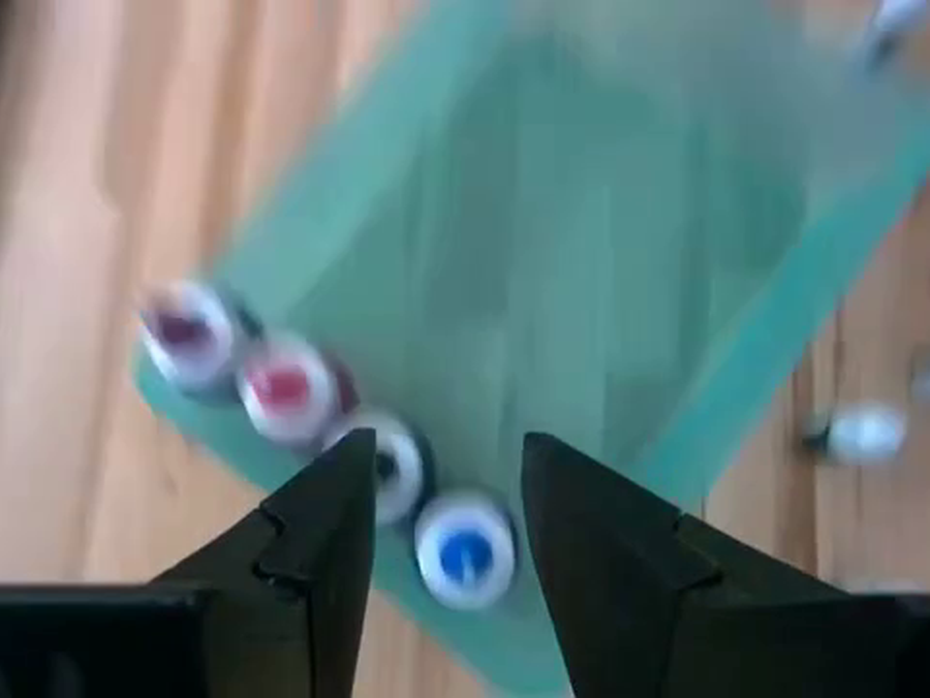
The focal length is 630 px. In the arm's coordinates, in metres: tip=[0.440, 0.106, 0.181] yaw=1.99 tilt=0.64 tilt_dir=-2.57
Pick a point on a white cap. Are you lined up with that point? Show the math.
White cap: pixel (402, 487)
Where the gripper would land, going straight down: (473, 510)
Error right in the image ≈ -0.019 m
Error up in the image ≈ 0.002 m
Image right, in the arm's axes = (cos(yaw), sin(yaw)) = (cos(1.99), sin(1.99)) = (-0.407, 0.913)
Image up, in the arm's axes = (-sin(yaw), cos(yaw)) = (-0.913, -0.407)
Move = error right × image right + error up × image up = -0.019 × (-0.407, 0.913) + 0.002 × (-0.913, -0.407) = (0.006, -0.018) m
Goal = tip + move = (0.440, 0.106) + (0.006, -0.018) = (0.446, 0.088) m
Distance to move = √(0.006² + (-0.018)²) = 0.019 m
Lined up (within 0.02 m)? 0.019 < 0.02, so yes
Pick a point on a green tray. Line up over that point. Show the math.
Green tray: pixel (568, 231)
Where the gripper would land, going straight down: (473, 510)
Error right in the image ≈ 0.048 m
Error up in the image ≈ 0.124 m
Image right, in the arm's axes = (cos(yaw), sin(yaw)) = (cos(1.99), sin(1.99)) = (-0.407, 0.913)
Image up, in the arm's axes = (-sin(yaw), cos(yaw)) = (-0.913, -0.407)
Move = error right × image right + error up × image up = 0.048 × (-0.407, 0.913) + 0.124 × (-0.913, -0.407) = (-0.133, -0.007) m
Goal = tip + move = (0.440, 0.106) + (-0.133, -0.007) = (0.307, 0.099) m
Distance to move = √((-0.133)² + (-0.007)²) = 0.133 m
Lined up before the move (within 0.02 m)? 0.133 ≥ 0.02, so no
